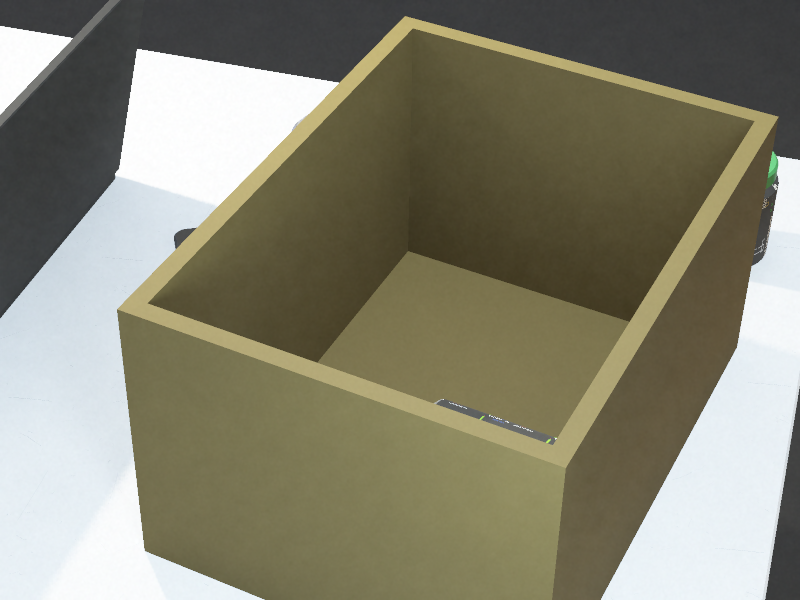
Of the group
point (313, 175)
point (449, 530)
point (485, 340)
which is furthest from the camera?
point (485, 340)

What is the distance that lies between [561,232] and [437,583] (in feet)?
1.293

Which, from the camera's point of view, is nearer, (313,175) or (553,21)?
(313,175)

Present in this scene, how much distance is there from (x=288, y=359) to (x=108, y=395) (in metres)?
0.337

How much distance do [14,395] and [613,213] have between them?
0.482 metres

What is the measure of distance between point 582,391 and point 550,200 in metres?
0.154

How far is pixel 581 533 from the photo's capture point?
3.545 ft

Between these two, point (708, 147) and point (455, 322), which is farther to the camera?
point (455, 322)

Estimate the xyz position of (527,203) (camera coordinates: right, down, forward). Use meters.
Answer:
(0.101, -0.077, 1.402)

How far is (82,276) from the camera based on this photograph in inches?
57.65

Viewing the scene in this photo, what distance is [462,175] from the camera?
1416 millimetres

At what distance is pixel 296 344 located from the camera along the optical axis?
1.332 m

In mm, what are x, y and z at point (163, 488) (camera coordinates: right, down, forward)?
(-158, 126, 1177)

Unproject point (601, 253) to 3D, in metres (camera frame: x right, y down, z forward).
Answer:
(0.160, -0.037, 1.397)

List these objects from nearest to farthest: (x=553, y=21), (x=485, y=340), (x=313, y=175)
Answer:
(x=313, y=175)
(x=485, y=340)
(x=553, y=21)

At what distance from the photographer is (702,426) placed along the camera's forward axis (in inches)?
52.60

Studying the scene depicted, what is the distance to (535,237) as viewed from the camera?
4.655ft

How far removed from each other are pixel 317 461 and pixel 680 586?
291 mm

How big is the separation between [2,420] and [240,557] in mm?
256

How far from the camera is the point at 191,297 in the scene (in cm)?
114.8

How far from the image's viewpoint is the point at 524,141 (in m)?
1.368

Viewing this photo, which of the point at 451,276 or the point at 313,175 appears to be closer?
the point at 313,175

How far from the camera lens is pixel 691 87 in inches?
114.22
